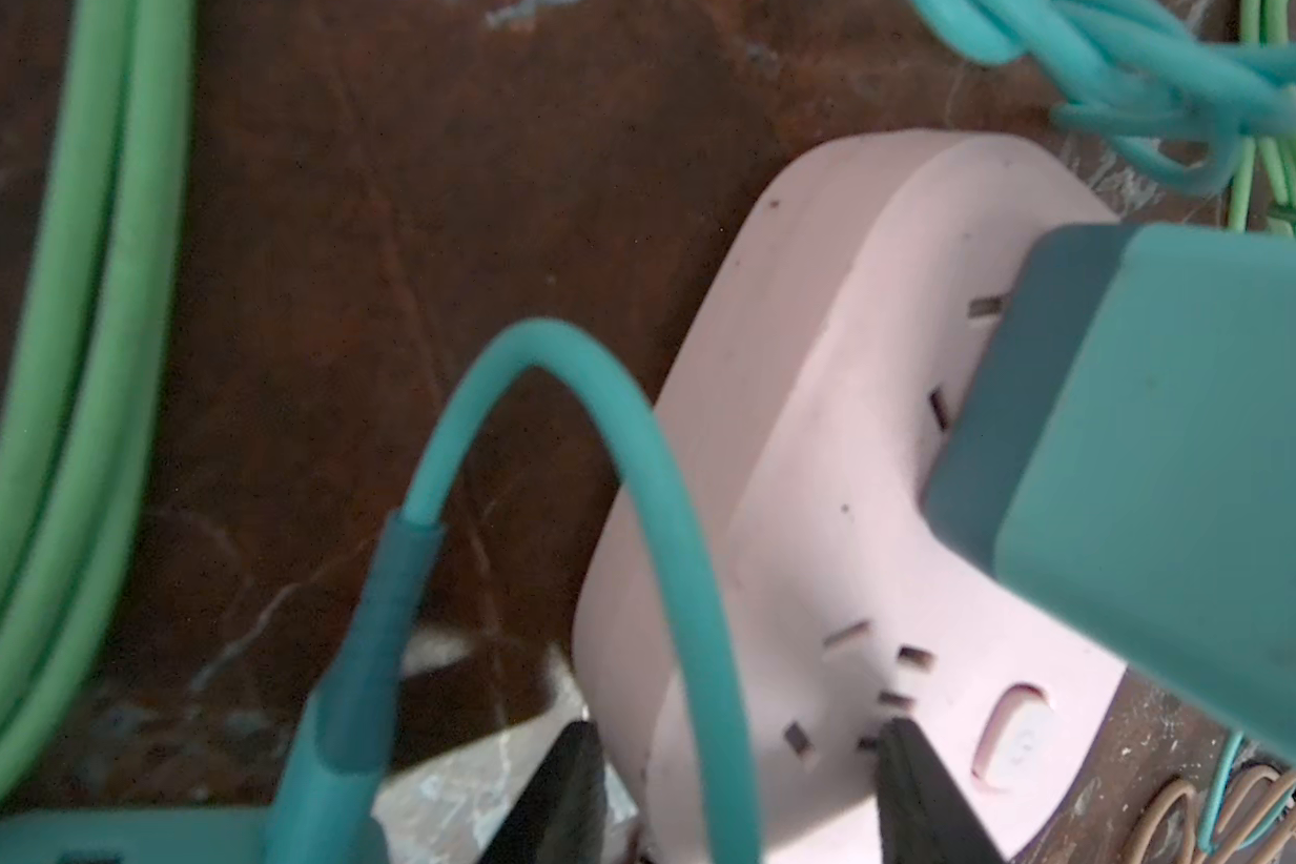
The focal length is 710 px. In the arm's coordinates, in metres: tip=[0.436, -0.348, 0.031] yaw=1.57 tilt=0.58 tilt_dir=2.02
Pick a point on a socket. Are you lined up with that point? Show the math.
Socket: at (855, 305)
Spot straight below the gripper: (734, 767)
Error right in the image ≈ 0.010 m
Error up in the image ≈ 0.058 m
Image right, in the arm's axes = (cos(yaw), sin(yaw)) = (cos(1.57), sin(1.57)) = (0.001, 1.000)
Image up, in the arm's axes = (-sin(yaw), cos(yaw)) = (-1.000, 0.001)
Move = error right × image right + error up × image up = 0.010 × (0.001, 1.000) + 0.058 × (-1.000, 0.001) = (-0.058, 0.010) m
Goal = tip + move = (0.436, -0.348) + (-0.058, 0.010) = (0.378, -0.338) m
Length of the move = √((-0.058)² + 0.010²) = 0.059 m
Lined up (within 0.02 m)? 0.059 ≥ 0.02, so no
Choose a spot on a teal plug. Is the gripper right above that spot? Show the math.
Teal plug: at (336, 765)
Spot straight below the gripper: (734, 767)
Error right in the image ≈ -0.044 m
Error up in the image ≈ 0.017 m
Image right, in the arm's axes = (cos(yaw), sin(yaw)) = (cos(1.57), sin(1.57)) = (0.001, 1.000)
Image up, in the arm's axes = (-sin(yaw), cos(yaw)) = (-1.000, 0.001)
Move = error right × image right + error up × image up = -0.044 × (0.001, 1.000) + 0.017 × (-1.000, 0.001) = (-0.017, -0.044) m
Goal = tip + move = (0.436, -0.348) + (-0.017, -0.044) = (0.419, -0.392) m
Length of the move = √((-0.017)² + (-0.044)²) = 0.047 m
Lined up (within 0.02 m)? 0.047 ≥ 0.02, so no
